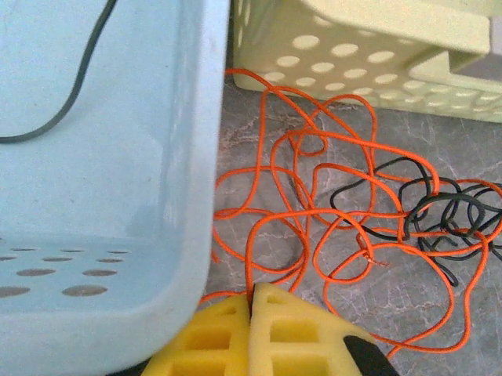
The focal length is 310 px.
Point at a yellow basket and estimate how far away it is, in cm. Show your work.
Location: (394, 52)
Endpoints: (234, 61), (474, 61)
Apparent size = 474 - 234 = 240 px
Physical size ≈ 8.5 cm
Distance from the camera = focal length * physical size / apparent size = 310 * 8.5 / 240 = 11.0 cm
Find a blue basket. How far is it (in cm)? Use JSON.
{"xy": [107, 203], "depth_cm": 12.9}
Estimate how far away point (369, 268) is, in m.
0.16
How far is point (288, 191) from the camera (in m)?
0.15
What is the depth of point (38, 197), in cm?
12.3
